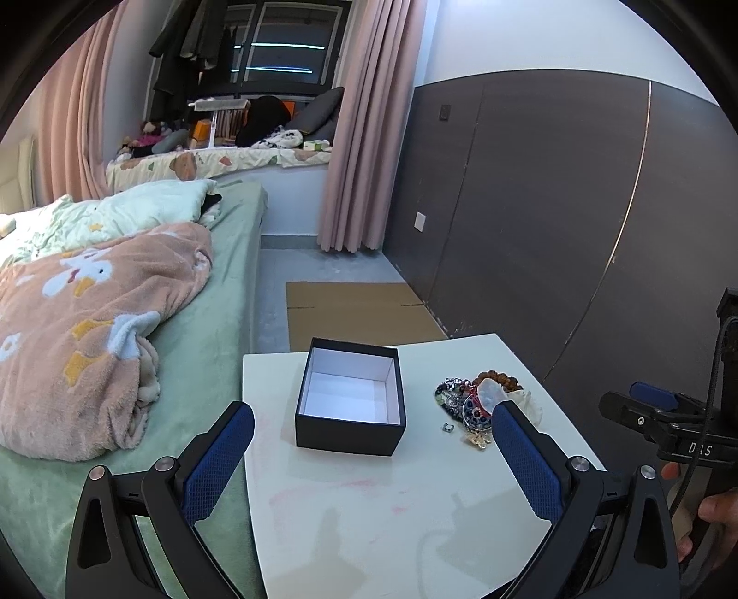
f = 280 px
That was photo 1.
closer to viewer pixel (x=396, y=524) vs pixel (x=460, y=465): pixel (x=396, y=524)
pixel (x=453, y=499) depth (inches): 10
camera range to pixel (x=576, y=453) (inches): 12
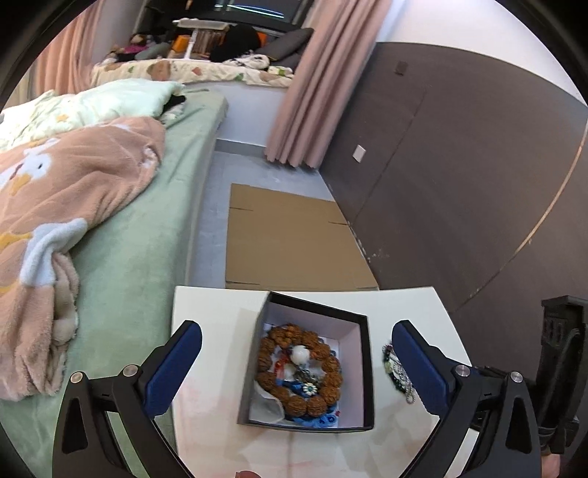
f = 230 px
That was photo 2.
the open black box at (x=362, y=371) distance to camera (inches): 7
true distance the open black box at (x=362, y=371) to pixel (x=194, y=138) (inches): 26
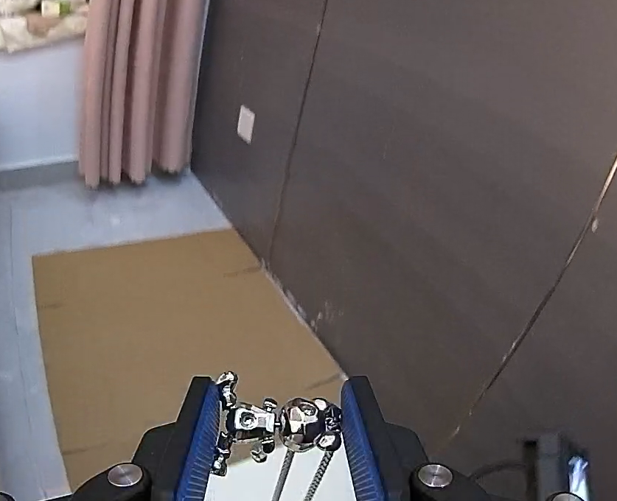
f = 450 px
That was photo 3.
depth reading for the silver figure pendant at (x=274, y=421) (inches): 5
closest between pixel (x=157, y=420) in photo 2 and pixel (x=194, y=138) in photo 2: pixel (x=157, y=420) in photo 2
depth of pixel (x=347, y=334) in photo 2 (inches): 9
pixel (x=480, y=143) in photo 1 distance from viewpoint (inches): 37
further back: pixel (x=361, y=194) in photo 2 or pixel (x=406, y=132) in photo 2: pixel (x=361, y=194) in photo 2
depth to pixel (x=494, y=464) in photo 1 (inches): 11
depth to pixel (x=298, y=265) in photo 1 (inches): 63
